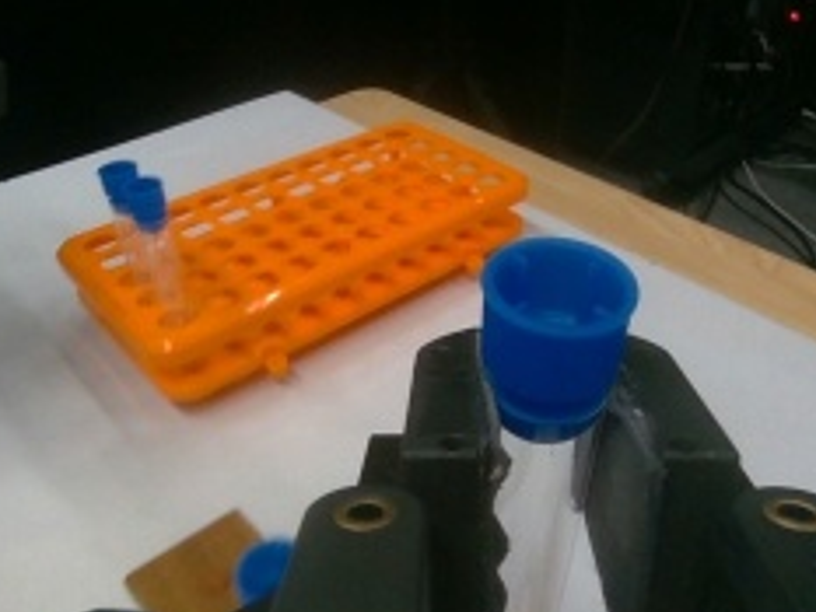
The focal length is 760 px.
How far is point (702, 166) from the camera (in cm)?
176.6
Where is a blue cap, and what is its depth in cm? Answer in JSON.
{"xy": [558, 347], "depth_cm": 7.1}
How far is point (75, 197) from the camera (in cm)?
53.7
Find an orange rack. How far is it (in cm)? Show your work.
Position in the image: (316, 239)
Opposite edges: (109, 328), (523, 185)
Span in the image = √((523 - 109)² + (328 - 185)²) = 438 px
Real span ≈ 23.7 cm
Distance = focal length · real span / span in the image = 760 · 23.7 / 438 = 41.1 cm
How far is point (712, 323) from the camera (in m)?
0.42
